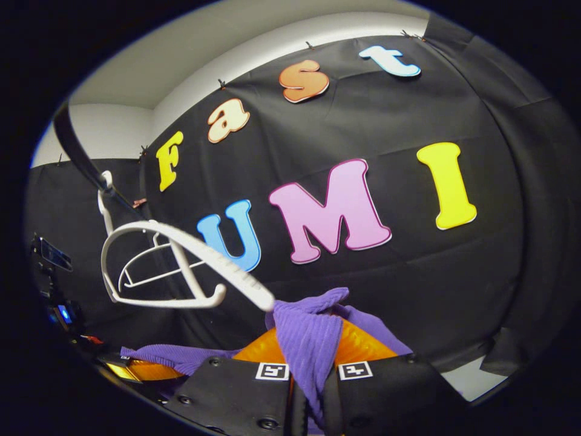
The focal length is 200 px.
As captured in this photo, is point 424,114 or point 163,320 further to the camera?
point 163,320

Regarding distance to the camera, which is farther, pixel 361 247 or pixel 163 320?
pixel 163 320

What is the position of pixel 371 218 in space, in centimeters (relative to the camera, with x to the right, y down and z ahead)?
(23.1, 0.2, 51.7)

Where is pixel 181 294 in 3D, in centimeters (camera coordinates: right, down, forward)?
(-68.8, 52.1, 97.3)

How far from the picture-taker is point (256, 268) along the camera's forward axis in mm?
681

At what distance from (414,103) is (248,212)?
715 mm

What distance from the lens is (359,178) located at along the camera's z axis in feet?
1.700

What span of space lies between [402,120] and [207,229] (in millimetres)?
845

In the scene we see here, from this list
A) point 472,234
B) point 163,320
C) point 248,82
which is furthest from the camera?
point 163,320

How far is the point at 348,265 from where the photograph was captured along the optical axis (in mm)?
557

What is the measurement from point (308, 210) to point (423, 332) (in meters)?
0.675

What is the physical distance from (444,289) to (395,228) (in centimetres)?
30.3

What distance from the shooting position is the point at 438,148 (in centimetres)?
41.7

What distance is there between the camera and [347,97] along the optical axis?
506 mm

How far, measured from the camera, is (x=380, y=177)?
49.7 cm

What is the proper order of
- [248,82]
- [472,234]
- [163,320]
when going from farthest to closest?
[163,320]
[248,82]
[472,234]

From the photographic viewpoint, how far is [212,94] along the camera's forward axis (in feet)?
2.379

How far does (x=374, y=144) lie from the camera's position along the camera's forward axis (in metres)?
0.494

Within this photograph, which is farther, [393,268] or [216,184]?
[216,184]

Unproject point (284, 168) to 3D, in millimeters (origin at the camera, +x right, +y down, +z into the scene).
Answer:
(-23, -180, 606)

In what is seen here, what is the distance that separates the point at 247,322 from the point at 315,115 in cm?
102.0

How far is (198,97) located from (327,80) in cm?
73.0

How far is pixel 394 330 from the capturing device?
0.514m
